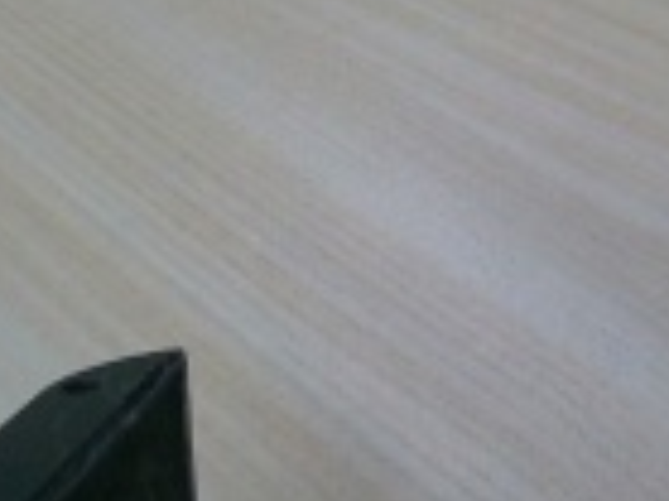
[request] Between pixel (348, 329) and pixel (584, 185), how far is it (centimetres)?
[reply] 4.2 centimetres
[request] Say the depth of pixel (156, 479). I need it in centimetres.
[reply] 9.1 centimetres
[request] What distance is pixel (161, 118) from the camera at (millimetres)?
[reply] 182 millimetres
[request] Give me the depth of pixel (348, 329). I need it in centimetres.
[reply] 15.1 centimetres
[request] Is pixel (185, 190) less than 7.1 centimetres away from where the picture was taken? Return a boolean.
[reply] False
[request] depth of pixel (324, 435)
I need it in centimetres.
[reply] 14.3 centimetres
